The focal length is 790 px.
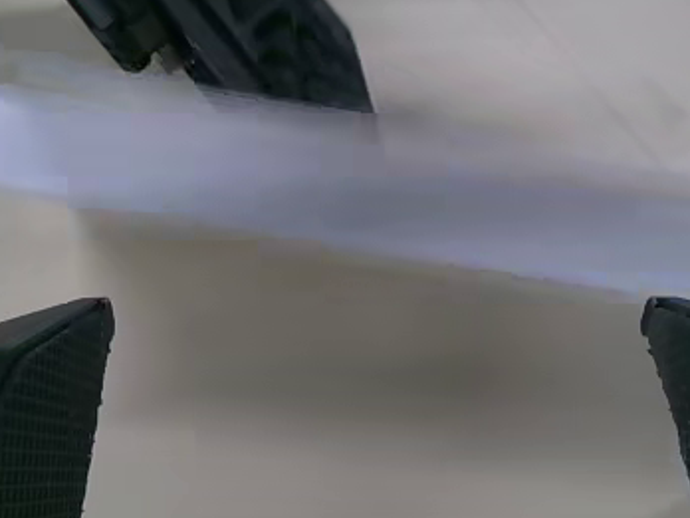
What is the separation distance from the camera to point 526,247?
0.157 m

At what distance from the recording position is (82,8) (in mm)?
199

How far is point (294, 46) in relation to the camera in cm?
19.5

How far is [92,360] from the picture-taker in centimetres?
9.4

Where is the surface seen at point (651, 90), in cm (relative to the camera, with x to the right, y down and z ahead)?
(14.2, -7.8, 37.1)

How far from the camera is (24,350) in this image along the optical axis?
0.245ft

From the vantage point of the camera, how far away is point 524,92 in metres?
0.347

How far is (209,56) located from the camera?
0.619ft

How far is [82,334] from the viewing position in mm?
90

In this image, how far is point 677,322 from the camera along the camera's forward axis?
98mm
